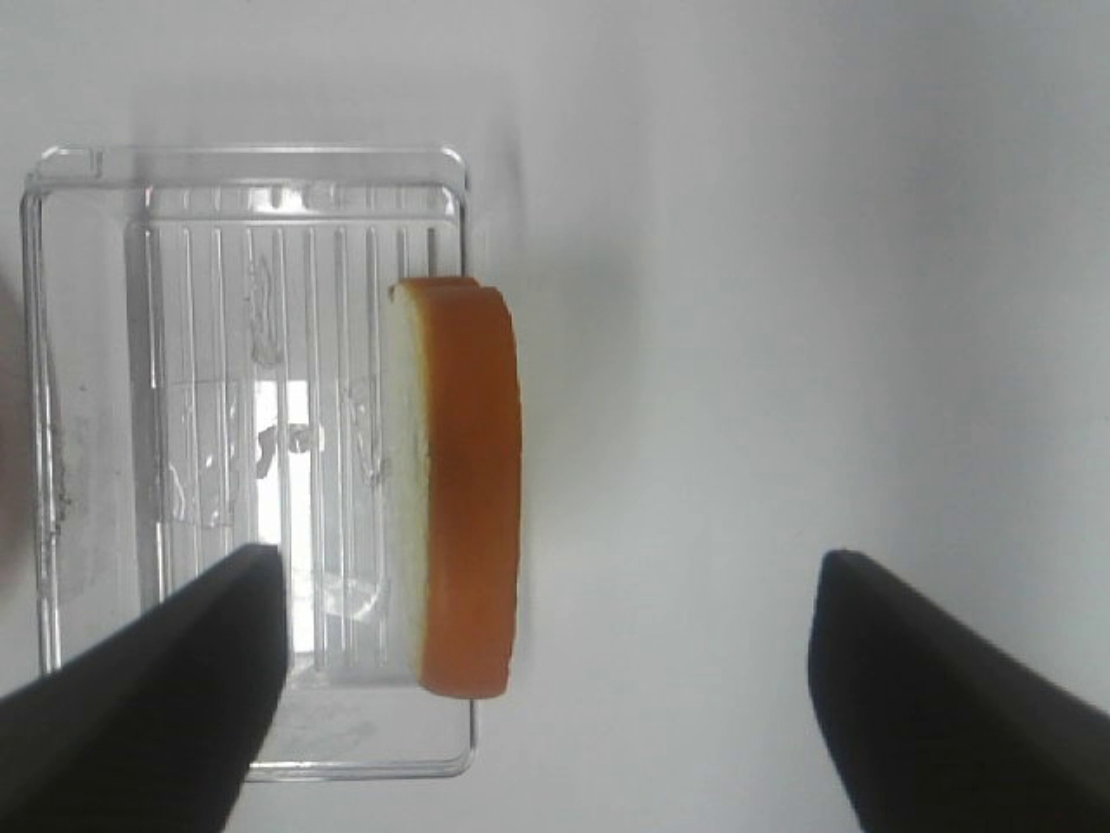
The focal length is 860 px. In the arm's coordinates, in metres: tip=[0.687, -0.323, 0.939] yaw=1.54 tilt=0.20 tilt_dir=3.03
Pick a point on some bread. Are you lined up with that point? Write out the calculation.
Bread: pixel (453, 394)
Going straight down, the gripper lands at: (534, 382)
Error right in the picture ≈ -0.019 m
Error up in the picture ≈ 0.020 m
Picture right, in the arm's axes = (cos(yaw), sin(yaw)) = (cos(1.54), sin(1.54)) = (0.031, 1.000)
Picture up, in the arm's axes = (-sin(yaw), cos(yaw)) = (-1.000, 0.031)
Move = error right × picture right + error up × picture up = -0.019 × (0.031, 1.000) + 0.020 × (-1.000, 0.031) = (-0.021, -0.018) m
Goal = tip + move = (0.687, -0.323) + (-0.021, -0.018) = (0.666, -0.341) m
Distance to move = √((-0.021)² + (-0.018)²) = 0.028 m
Lined up (within 0.02 m)? 0.028 ≥ 0.02, so no
